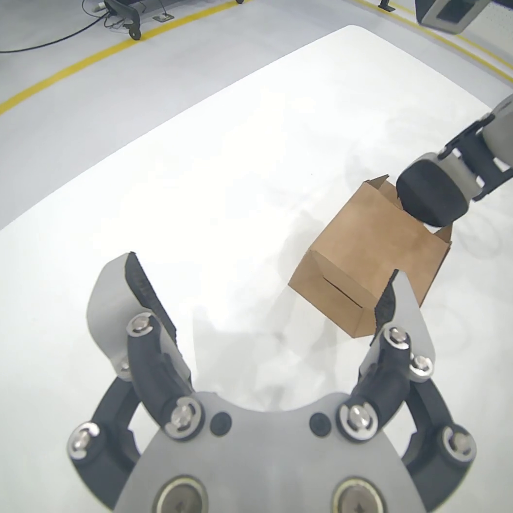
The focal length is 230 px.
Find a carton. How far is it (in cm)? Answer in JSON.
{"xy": [376, 252], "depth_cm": 16.4}
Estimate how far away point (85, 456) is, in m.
0.06
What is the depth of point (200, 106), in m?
0.30
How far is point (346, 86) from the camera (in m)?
0.37
